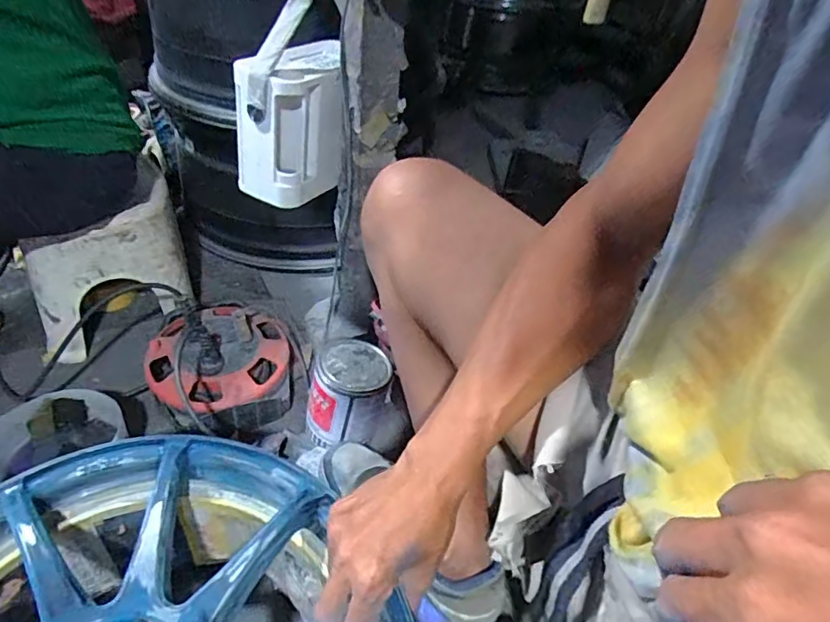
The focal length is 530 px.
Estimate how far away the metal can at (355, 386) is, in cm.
76.7
